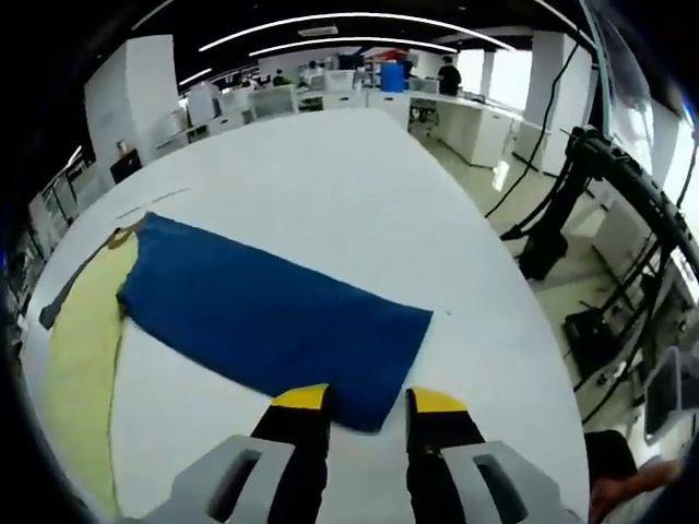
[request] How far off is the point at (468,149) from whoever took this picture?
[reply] approximately 217.0 cm
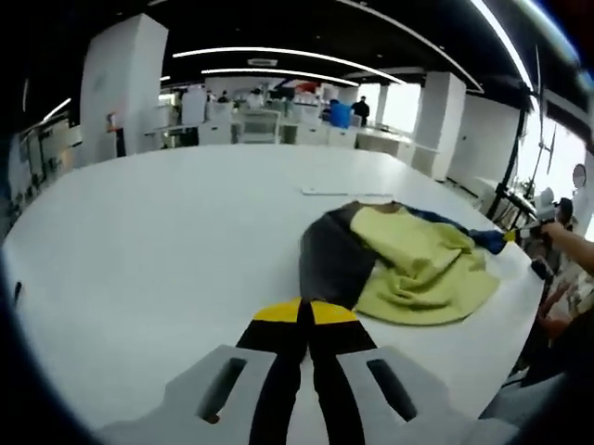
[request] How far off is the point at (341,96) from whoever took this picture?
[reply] approximately 585.5 cm
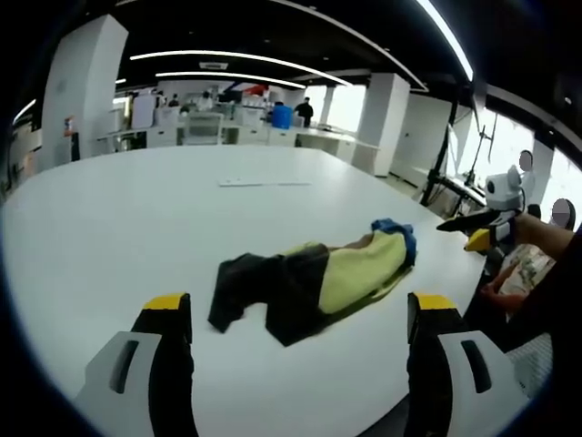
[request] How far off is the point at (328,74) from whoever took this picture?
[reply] approximately 443.9 cm
